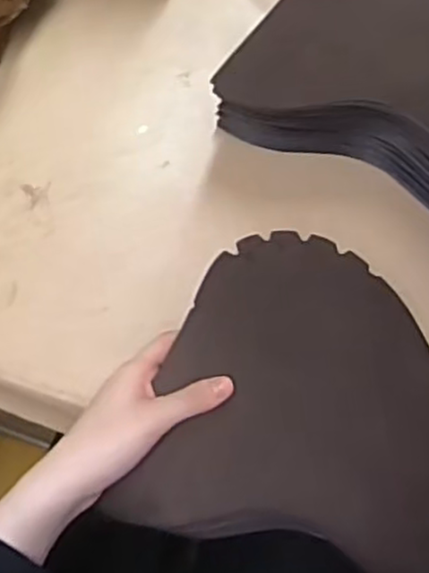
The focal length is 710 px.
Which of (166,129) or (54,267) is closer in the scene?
(54,267)

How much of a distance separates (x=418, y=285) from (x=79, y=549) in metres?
0.38

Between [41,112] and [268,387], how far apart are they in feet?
1.00

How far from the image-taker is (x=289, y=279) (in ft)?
1.72

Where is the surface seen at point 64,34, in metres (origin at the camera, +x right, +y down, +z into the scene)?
(-0.142, -0.238, 0.642)

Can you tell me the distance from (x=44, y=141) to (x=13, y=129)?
0.096ft

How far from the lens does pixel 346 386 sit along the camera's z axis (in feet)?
1.69

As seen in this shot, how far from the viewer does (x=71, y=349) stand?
1.755 ft

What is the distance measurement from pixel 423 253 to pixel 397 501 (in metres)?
0.20

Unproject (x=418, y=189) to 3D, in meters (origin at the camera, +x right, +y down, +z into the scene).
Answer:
(0.170, -0.082, 0.612)

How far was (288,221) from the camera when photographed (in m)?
0.59

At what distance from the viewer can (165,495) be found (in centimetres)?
47.5

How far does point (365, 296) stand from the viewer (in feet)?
1.73

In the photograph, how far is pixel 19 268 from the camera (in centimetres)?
55.3

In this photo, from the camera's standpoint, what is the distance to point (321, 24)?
1.735ft

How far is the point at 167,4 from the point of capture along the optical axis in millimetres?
669

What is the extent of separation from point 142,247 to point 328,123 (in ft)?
0.59

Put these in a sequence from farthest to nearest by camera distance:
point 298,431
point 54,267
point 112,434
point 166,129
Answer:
point 166,129, point 54,267, point 298,431, point 112,434

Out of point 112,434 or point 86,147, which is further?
point 86,147

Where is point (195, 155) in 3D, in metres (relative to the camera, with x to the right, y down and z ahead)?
(-0.016, -0.112, 0.605)

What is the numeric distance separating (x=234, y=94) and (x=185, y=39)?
0.456 ft

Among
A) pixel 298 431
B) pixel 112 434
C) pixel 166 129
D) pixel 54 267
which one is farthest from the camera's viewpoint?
pixel 166 129

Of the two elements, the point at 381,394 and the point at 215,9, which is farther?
the point at 215,9
